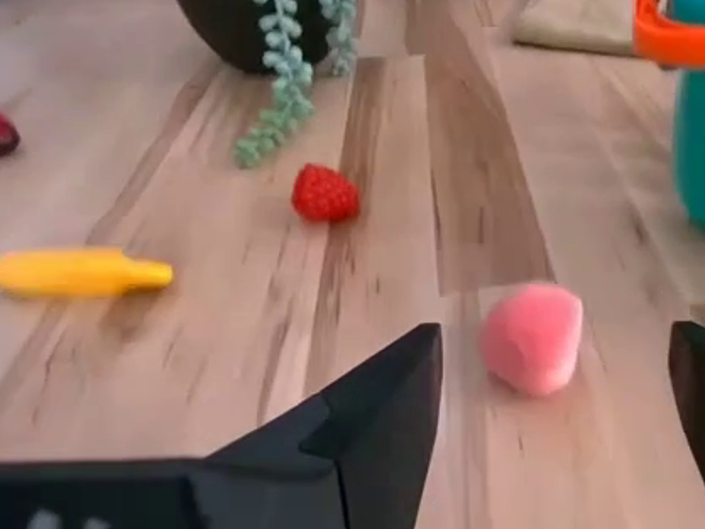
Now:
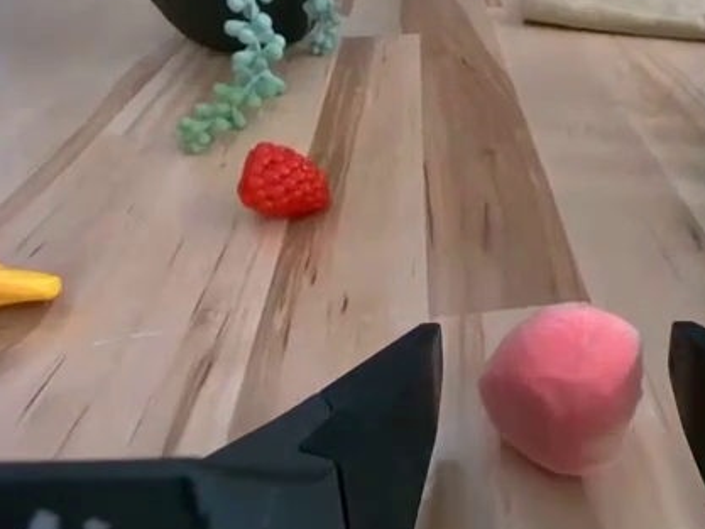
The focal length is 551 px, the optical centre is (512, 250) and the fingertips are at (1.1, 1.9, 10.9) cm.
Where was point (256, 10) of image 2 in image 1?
[288, 45]
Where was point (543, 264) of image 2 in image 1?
[523, 253]
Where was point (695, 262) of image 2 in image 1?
[636, 252]
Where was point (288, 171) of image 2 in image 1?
[329, 187]
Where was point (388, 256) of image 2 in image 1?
[406, 249]
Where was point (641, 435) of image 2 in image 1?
[584, 369]
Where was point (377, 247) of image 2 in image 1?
[398, 243]
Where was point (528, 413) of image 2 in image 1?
[509, 358]
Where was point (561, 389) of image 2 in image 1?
[530, 340]
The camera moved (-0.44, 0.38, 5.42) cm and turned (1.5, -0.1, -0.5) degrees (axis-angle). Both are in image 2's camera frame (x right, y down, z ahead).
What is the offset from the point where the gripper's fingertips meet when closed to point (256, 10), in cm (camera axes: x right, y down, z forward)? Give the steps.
Match in image 1: (288, 45)
Lens distortion: small
Without the rotation = (288, 45) rotated by (-1.5, 0.1, 0.5) degrees = (293, 59)
Disparity in y = 59 - 10 = 49 px
Pixels from centre = 59 - 250 = -191 px
Depth = (focal length × move down - pixels from centre × move ahead) / disparity = (551 × 0.38 - (-191) × 5.42) / 49 = (209.38 - (-1035.22)) / 49 = 1244.6 / 49 = 25.4 cm
Right of the camera ≈ -12.0 cm
Down from the camera ≈ -11.2 cm
From the fingertips = (right, down, depth) - fingertips = (-12.0, -11.2, 25.4) - (1.1, 1.9, 10.9) = (-13.1, -13.1, 14.5) cm
Is that point where the fingertips would close? no
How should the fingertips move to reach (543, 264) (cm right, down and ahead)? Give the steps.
Match in image 1: (523, 253)
Lens distortion: small
Without the rotation = (523, 253) rotated by (-1.5, 0.1, 0.5) degrees = (524, 268)
Disparity in x = 524 - 543 = -19 px
Pixels from centre = 524 - 512 = 12 px
Depth = (focal length × move right - pixels from centre × move ahead) / disparity = (551 × (-0.44) - 12 × 5.42) / (-19) = (-242.44 - 65.04) / (-19) = -307.48 / (-19) = 16.2 cm
Right of the camera = (x - centre x) × depth / focal length = (543 - 512) × 16.2 / 551 = 0.9 cm
Down from the camera = (y - centre y) × depth / focal length = (264 - 250) × 16.2 / 551 = 0.4 cm
From the fingertips = (right, down, depth) - fingertips = (0.9, 0.4, 16.2) - (1.1, 1.9, 10.9) = (-0.2, -1.5, 5.3) cm
Is that point where the fingertips would close? no
